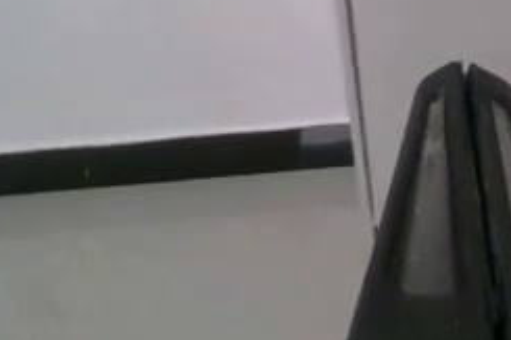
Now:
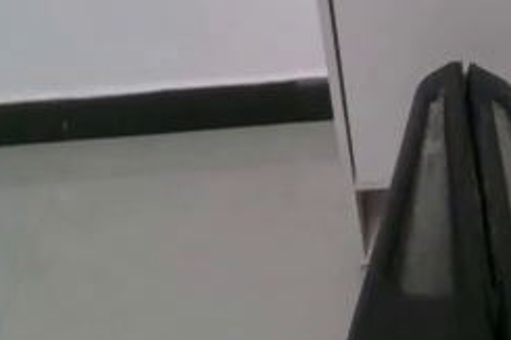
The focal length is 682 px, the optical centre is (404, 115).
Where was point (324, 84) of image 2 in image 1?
[339, 130]
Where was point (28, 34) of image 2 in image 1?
[57, 83]
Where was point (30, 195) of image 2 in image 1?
[53, 239]
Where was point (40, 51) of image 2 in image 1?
[68, 99]
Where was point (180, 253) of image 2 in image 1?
[199, 294]
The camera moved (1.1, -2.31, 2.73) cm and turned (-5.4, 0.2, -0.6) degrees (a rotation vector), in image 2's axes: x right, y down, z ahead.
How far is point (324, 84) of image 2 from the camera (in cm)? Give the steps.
Same point in image 1: (339, 130)
Lens distortion: small
Without the rotation = (339, 130) rotated by (5.4, -0.2, 0.6) degrees = (337, 65)
Parallax in y = 65 - 84 = -19 px
Pixels from centre = 65 - 115 = -50 px
Depth = (focal length * move down - pixels from centre * move ahead) / parallax = (682 * (-2.31) - (-50) * 2.73) / (-19) = (-1575.42 - (-136.5)) / (-19) = -1438.92 / (-19) = 75.7 cm
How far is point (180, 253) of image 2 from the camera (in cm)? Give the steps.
Same point in image 1: (199, 294)
Lens distortion: small
Without the rotation = (199, 294) rotated by (5.4, -0.2, 0.6) degrees = (199, 225)
Parallax in y = 225 - 253 = -28 px
Pixels from centre = 225 - 115 = 110 px
Depth = (focal length * move down - pixels from centre * move ahead) / parallax = (682 * (-2.31) - 110 * 2.73) / (-28) = (-1575.42 - 300.3) / (-28) = -1875.72 / (-28) = 67.0 cm
